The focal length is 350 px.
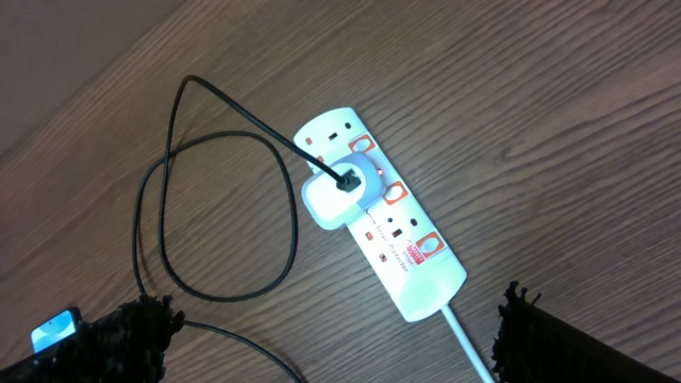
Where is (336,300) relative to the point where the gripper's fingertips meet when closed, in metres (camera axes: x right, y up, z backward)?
(0.000, -0.073, -0.241)

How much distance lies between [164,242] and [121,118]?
0.581 ft

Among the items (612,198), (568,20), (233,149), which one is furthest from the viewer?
(233,149)

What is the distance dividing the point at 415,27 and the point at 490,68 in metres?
0.09

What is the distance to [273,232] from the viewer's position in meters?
0.36

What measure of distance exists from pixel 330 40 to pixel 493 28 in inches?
6.39

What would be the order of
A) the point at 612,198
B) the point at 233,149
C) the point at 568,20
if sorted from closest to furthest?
the point at 612,198, the point at 568,20, the point at 233,149

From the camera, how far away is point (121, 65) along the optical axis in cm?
45.6

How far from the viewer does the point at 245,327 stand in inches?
14.14

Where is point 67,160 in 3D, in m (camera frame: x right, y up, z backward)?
(-0.366, 0.040, -0.464)

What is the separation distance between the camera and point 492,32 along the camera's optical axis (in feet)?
1.06

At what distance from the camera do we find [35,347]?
0.43 meters

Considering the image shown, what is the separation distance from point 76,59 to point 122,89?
0.214 feet

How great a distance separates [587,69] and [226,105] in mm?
362

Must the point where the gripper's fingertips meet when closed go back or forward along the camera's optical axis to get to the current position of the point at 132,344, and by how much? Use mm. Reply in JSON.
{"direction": "back", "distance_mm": 17}

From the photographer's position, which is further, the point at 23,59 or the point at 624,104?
the point at 23,59

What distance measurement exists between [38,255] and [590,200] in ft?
2.09

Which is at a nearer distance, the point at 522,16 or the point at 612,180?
the point at 612,180

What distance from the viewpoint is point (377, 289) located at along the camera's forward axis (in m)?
0.33

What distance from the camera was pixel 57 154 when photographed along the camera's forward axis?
470 mm

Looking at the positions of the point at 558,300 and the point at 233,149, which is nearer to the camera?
the point at 558,300

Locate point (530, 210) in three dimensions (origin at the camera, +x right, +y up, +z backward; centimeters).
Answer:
(16.7, -1.7, -29.7)

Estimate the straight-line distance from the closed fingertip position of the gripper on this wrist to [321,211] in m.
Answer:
0.20

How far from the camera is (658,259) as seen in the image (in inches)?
10.51

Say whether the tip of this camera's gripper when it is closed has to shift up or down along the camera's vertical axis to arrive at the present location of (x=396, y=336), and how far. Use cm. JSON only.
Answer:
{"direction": "down", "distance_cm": 10.0}

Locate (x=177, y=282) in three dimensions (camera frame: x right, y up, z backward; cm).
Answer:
(-18.0, -10.4, -38.7)

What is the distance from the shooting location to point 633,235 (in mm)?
273
